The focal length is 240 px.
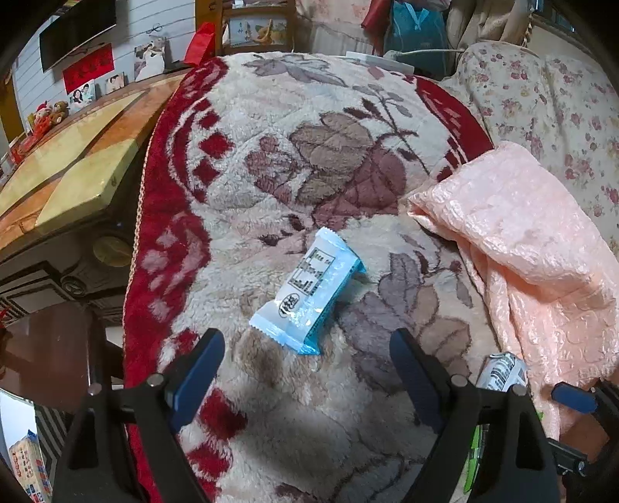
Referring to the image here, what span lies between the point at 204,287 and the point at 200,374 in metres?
0.097

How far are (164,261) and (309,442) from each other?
18.6 cm

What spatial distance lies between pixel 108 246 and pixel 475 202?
505mm

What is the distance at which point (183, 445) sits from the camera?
105 mm

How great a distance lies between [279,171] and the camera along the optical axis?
216 mm

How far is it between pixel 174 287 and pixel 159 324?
0.108 feet

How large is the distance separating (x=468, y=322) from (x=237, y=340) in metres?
0.202

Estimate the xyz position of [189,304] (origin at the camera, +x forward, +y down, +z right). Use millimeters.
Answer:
(162, 28, -88)

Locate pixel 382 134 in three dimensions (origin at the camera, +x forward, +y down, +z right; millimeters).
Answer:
(225, -148, 85)

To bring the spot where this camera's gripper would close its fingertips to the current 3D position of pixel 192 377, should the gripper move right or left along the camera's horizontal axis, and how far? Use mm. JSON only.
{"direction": "left", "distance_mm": 43}

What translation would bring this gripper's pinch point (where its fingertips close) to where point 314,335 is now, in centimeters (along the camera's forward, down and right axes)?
(1.6, 0.8, 0.5)

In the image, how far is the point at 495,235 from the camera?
0.163 m

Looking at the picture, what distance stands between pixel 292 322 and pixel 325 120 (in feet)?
0.668

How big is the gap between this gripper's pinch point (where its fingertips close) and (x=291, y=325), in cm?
1.4

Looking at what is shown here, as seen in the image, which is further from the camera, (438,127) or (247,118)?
(438,127)

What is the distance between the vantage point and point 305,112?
213 mm

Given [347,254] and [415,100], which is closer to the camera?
[347,254]

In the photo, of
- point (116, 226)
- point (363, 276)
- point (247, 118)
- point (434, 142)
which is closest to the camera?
point (363, 276)

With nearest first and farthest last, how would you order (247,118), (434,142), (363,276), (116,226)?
(363,276) → (247,118) → (434,142) → (116,226)

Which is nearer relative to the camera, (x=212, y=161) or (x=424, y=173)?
(x=212, y=161)

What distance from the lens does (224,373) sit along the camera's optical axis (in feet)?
0.447

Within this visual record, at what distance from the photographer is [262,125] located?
205 mm

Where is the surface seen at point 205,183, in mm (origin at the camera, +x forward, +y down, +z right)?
(208, -82, -99)

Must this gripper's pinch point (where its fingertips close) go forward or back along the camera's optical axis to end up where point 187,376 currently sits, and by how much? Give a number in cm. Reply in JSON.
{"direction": "back", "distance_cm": 5.7}

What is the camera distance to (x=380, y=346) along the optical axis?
15.7 cm

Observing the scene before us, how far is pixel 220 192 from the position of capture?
21.2 centimetres

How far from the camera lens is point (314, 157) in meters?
0.218
